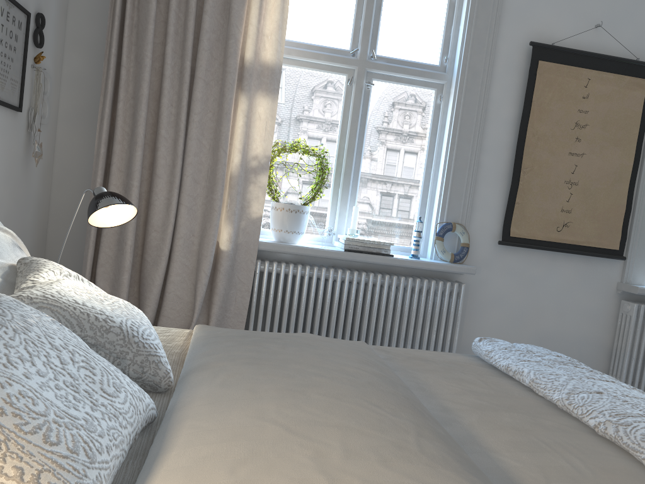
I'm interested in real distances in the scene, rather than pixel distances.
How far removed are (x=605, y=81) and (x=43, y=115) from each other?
2.99 metres

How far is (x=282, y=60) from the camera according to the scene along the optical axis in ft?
9.06

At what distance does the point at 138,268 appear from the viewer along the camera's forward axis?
277cm

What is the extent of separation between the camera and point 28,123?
8.21 feet

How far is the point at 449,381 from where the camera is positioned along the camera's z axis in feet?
4.77

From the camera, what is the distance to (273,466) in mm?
757

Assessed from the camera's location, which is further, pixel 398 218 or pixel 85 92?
pixel 398 218

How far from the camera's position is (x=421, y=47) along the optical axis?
3.18 meters

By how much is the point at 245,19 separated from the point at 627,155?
2266mm

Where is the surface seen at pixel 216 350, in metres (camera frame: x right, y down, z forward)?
(-0.25, 0.23, 1.32)

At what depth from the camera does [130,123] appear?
267 cm

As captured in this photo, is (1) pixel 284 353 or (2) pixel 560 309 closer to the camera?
(1) pixel 284 353

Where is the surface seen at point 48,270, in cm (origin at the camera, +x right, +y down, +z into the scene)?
(-67, 4, 136)

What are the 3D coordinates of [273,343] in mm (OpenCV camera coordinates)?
(-125, 231, 1413)

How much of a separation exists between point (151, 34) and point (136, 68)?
17 centimetres

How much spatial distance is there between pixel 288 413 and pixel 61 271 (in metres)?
0.74

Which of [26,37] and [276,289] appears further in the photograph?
[276,289]

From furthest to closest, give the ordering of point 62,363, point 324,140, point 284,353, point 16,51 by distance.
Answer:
point 324,140
point 16,51
point 284,353
point 62,363

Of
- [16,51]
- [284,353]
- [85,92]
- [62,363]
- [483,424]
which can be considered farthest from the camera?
[85,92]

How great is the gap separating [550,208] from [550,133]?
1.39ft

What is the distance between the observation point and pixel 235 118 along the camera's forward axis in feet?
9.15

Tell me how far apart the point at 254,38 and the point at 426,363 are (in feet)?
6.00

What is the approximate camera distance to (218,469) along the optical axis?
29.3 inches
